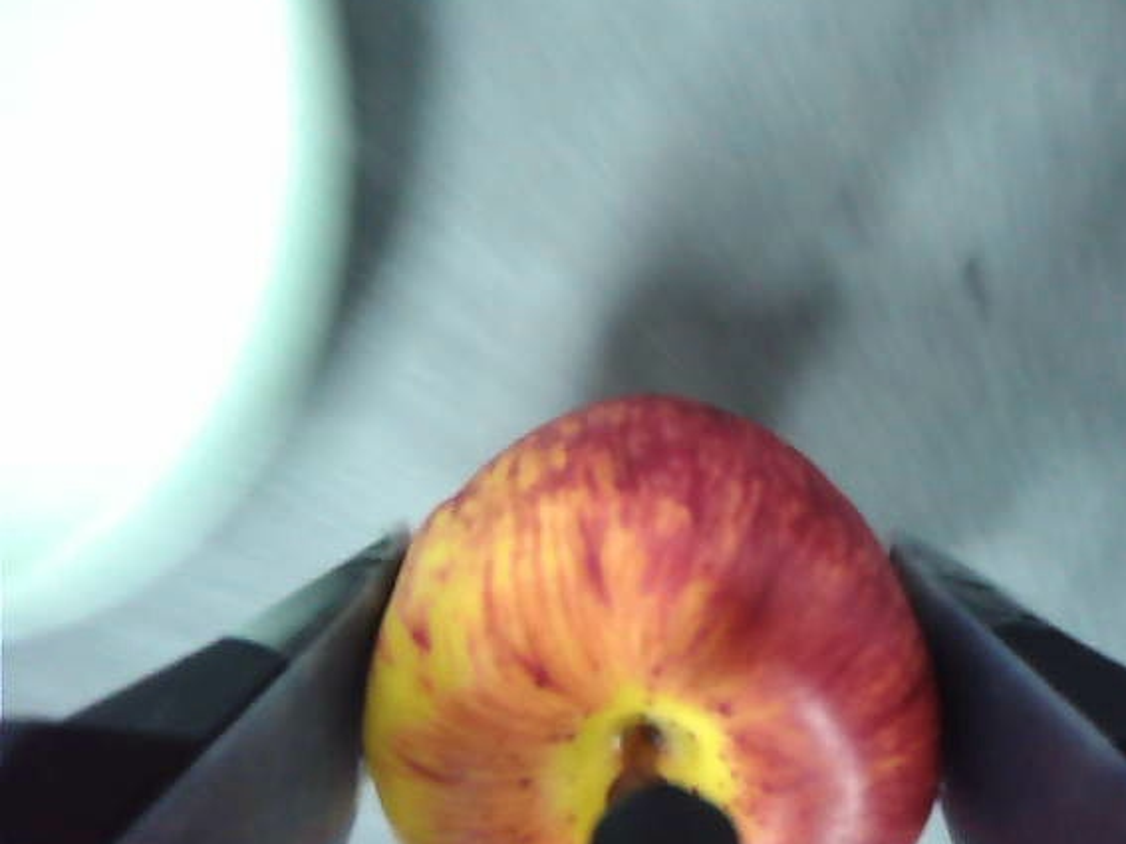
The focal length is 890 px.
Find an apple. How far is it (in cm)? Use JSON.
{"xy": [650, 598], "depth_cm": 9.0}
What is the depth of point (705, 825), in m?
0.07
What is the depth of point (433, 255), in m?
0.17
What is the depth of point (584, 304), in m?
0.17
